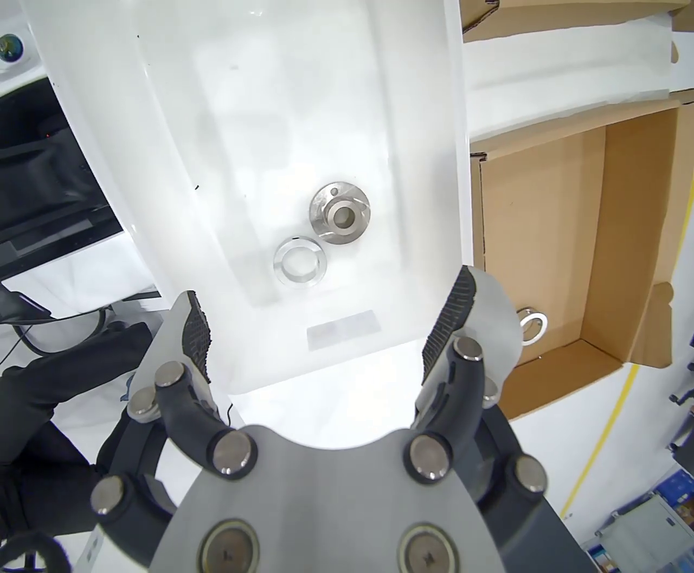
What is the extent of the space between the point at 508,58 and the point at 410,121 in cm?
10.7

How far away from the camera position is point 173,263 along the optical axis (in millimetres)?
239

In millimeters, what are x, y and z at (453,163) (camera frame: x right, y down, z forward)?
(116, -109, 238)

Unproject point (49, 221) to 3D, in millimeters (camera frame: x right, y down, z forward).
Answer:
(-616, -127, 544)

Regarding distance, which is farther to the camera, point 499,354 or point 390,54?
point 390,54

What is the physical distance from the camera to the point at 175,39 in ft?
0.583

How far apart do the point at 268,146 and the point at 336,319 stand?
0.158 metres

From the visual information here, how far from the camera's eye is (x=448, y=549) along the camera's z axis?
0.043 meters

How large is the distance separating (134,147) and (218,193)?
0.069 metres

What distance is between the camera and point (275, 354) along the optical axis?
216mm

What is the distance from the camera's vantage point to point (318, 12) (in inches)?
7.14

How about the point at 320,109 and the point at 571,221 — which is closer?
the point at 320,109

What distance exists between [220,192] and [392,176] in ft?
0.503

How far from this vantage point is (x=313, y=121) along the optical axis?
211mm

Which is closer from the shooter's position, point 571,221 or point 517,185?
point 517,185

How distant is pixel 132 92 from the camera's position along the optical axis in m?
0.184

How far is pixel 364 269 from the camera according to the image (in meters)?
0.269

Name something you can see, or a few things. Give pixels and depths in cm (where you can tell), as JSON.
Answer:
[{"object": "plain ring", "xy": [300, 262]}, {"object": "flanged hub", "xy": [340, 212], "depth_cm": 22.7}]
